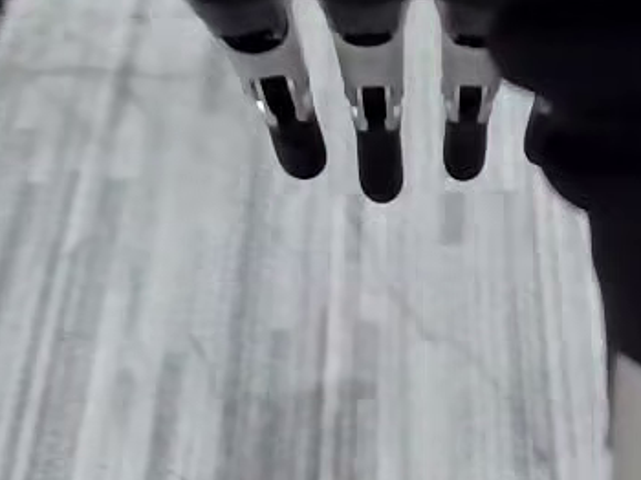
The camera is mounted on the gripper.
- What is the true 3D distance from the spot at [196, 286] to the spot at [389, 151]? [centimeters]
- 53.7 centimeters
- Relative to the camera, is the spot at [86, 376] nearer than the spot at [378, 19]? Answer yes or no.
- No
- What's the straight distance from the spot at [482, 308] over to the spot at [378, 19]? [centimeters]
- 52.8 centimeters
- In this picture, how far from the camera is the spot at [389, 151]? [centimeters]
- 16.8 centimeters
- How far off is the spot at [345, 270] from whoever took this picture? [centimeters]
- 65.2 centimeters
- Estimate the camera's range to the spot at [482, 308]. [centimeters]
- 60.2 centimeters
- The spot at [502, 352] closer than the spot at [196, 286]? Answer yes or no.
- Yes
